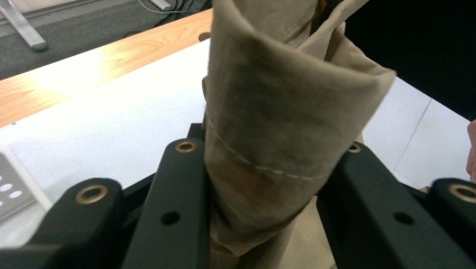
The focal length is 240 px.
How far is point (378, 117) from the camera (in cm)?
43.5
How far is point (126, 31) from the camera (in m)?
1.41
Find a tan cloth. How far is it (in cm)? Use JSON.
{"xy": [298, 86], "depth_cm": 4.5}
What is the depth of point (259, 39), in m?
0.04
